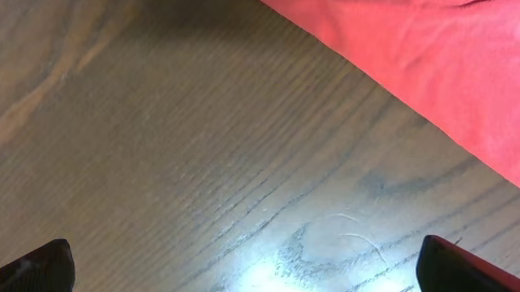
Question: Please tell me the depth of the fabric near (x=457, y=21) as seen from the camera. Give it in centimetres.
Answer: 21.1cm

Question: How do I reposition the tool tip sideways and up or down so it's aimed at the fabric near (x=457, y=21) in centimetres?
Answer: right by 13.0cm, up by 4.9cm

